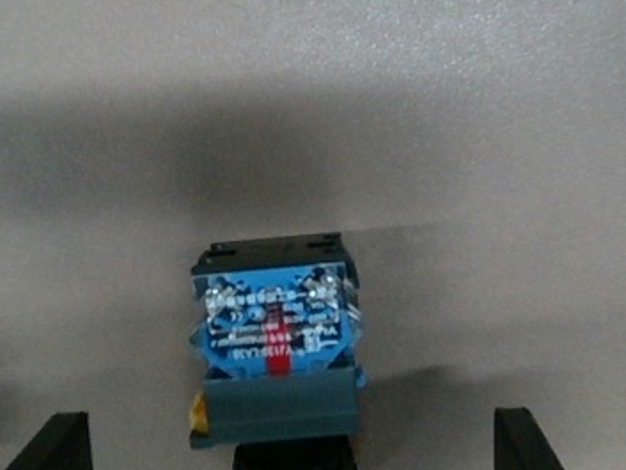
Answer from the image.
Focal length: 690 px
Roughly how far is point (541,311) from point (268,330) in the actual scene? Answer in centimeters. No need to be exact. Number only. 7
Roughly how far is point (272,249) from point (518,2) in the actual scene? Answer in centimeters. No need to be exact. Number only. 9
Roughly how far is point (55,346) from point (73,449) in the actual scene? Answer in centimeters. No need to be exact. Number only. 4
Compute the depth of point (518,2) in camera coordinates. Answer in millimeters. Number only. 162
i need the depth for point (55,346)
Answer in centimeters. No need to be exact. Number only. 18
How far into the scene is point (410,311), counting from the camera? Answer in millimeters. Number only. 180
